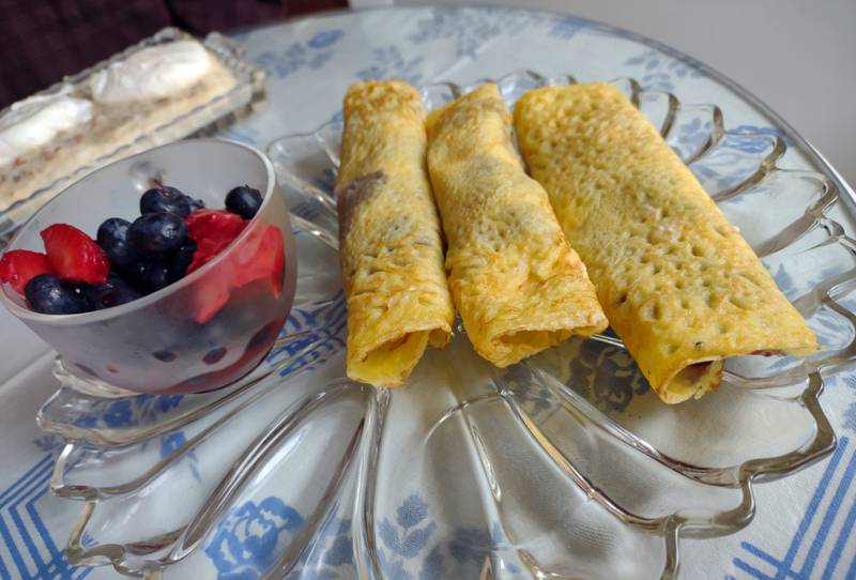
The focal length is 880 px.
How much jaw opening does the blueberry at 54,295 require? That'd be about 1.3 cm.
Order the whipped cream at 151,73 and the blueberry at 54,295 by distance to the camera: which is closest? The blueberry is the nearer one.
In the real world which is larger: the strawberry piece at 75,255 or the whipped cream at 151,73? That's the whipped cream.
What is the maximum extent of the blueberry at 54,295? It's about 2.2 cm long.
